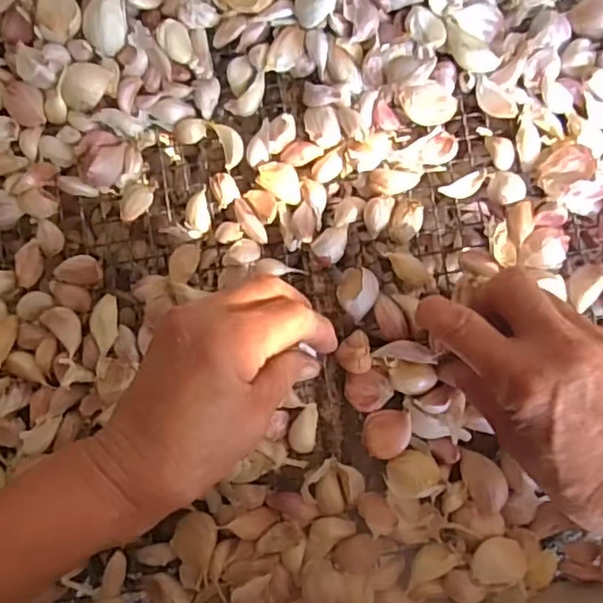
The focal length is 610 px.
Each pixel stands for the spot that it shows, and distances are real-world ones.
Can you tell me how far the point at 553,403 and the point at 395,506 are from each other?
0.119 m

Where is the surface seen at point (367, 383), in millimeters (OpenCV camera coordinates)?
(37, 47, 349)

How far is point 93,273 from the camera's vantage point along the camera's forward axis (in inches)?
14.00

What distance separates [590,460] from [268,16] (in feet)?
0.953

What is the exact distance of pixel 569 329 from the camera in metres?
0.280

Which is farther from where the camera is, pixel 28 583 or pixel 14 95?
pixel 14 95

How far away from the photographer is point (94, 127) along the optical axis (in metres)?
0.361

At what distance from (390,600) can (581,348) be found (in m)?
0.185

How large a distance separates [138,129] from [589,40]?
0.271 meters

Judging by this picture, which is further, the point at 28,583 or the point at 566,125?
the point at 566,125

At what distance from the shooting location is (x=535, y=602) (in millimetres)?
340

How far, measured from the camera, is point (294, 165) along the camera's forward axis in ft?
1.172

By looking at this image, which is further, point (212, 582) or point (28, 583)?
point (212, 582)

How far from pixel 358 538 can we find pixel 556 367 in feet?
0.507

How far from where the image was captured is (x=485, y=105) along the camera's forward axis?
35.8cm

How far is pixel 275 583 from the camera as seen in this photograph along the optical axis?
34.9 centimetres

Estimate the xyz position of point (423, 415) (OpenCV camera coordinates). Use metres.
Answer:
(0.069, 0.064, 0.347)

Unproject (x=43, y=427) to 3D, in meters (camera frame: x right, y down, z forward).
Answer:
(-0.149, 0.073, 0.348)

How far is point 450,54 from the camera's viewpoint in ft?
1.165

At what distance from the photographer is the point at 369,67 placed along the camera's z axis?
349mm

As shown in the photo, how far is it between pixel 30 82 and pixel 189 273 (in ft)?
0.484
